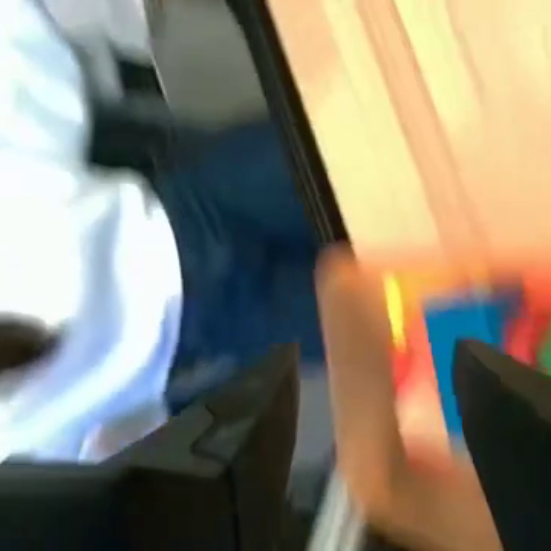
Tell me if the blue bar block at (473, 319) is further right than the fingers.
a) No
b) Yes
b) Yes
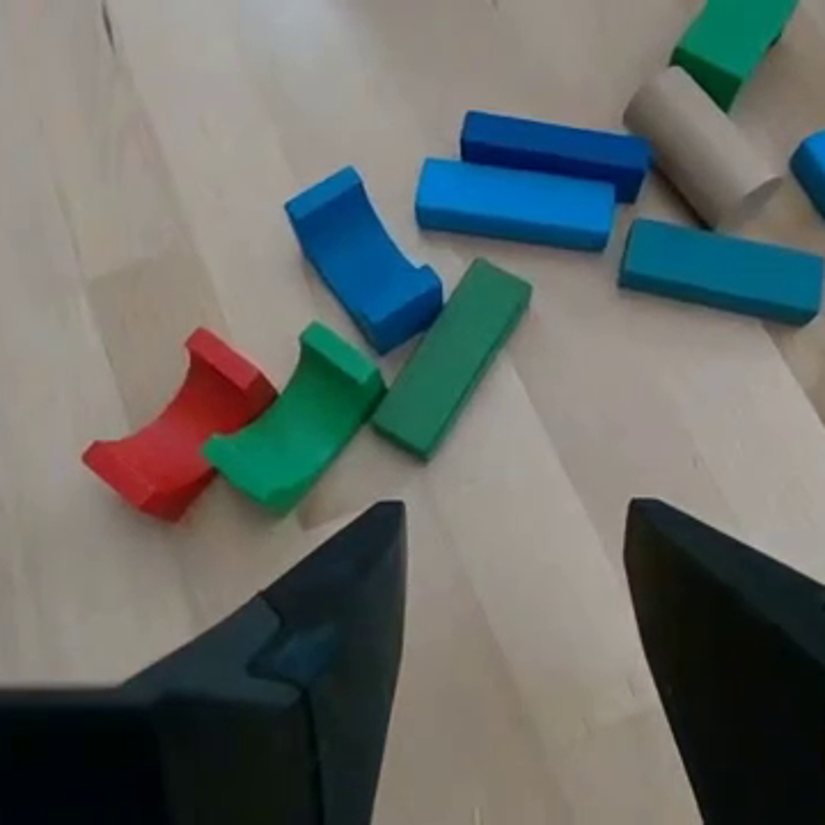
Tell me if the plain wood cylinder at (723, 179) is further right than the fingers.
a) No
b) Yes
b) Yes
